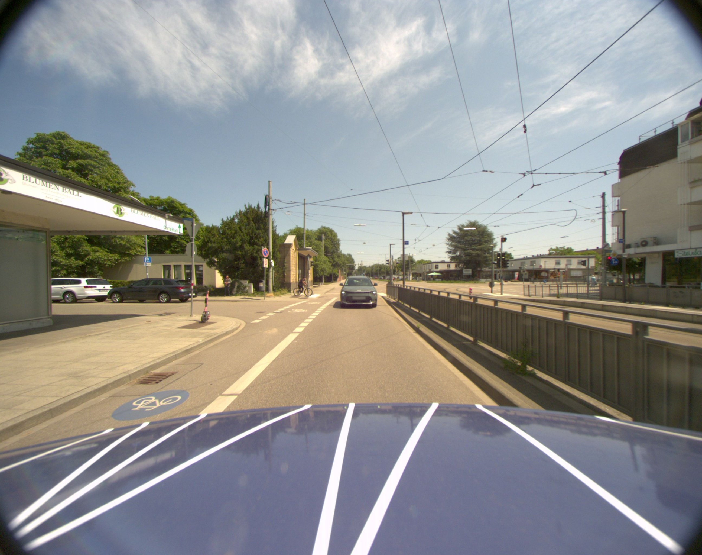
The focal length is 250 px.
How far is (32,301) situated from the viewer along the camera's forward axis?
6593 mm

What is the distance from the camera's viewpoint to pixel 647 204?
19582mm

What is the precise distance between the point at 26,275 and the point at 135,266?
66.2ft

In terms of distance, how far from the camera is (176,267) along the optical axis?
23.3m

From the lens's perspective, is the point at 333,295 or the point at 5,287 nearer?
the point at 5,287

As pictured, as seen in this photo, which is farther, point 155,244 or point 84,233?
point 155,244

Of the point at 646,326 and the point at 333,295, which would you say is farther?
the point at 333,295

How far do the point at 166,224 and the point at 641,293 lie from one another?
20571 mm

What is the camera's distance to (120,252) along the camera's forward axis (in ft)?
72.4

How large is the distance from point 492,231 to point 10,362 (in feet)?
283

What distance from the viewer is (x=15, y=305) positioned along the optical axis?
627cm

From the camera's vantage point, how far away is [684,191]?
15996 mm

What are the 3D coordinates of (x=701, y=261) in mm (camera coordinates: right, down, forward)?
(23358, -1239, 16481)

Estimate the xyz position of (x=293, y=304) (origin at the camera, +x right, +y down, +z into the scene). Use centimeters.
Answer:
(-354, 145, 1484)

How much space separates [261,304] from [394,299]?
316 inches

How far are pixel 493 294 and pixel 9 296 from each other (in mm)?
23841

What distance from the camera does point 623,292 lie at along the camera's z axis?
40.3ft

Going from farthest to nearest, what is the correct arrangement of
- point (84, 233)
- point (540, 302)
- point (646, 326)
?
point (540, 302) → point (84, 233) → point (646, 326)

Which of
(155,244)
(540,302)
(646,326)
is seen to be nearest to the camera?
(646,326)

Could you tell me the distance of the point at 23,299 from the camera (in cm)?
643

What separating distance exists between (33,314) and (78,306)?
9542 millimetres

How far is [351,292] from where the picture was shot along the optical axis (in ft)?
40.9

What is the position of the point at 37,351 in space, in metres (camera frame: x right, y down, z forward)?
(-6.75, 1.52, 5.29)
